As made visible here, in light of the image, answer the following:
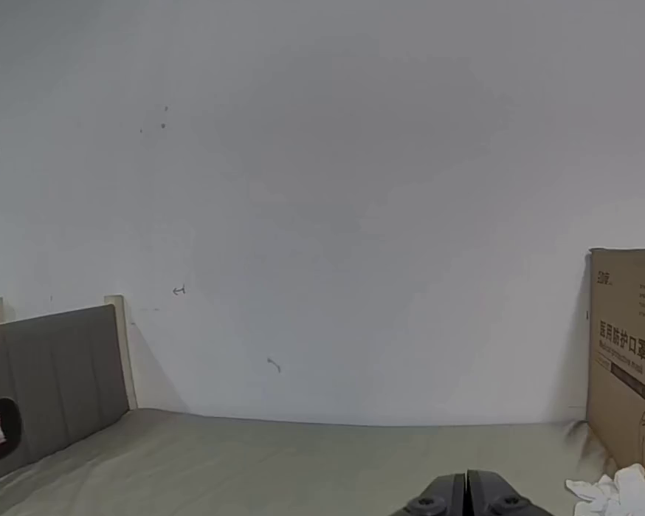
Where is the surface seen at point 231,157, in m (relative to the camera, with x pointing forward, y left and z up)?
(1.290, 0.293, 0.304)

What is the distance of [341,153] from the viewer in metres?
1.179

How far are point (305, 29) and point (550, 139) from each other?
2.697ft

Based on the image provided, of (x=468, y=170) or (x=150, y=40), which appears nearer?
(x=468, y=170)

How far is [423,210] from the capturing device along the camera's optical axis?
110.5 cm

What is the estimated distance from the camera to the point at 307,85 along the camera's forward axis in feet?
3.988

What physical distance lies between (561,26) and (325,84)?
71.8 centimetres

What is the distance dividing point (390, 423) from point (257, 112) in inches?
39.42

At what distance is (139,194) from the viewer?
1406 millimetres

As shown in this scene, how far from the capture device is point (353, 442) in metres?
1.021

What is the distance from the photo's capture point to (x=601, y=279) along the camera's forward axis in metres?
0.869

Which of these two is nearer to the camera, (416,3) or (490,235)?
(490,235)

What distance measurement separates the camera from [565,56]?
0.975m

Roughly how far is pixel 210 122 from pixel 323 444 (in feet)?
3.313

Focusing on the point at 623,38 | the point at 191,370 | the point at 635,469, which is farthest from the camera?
the point at 191,370

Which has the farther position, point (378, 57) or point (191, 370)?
point (191, 370)

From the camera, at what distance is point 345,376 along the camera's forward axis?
1174mm

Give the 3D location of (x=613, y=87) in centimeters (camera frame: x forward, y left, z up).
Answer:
(92.8, -77.8, 51.9)

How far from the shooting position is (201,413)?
4.372 feet

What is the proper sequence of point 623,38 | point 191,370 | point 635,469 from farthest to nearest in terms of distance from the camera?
point 191,370, point 623,38, point 635,469

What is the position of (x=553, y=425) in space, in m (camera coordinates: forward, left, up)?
(0.940, -0.599, -0.457)

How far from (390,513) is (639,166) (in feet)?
3.565

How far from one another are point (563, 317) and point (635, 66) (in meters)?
0.791
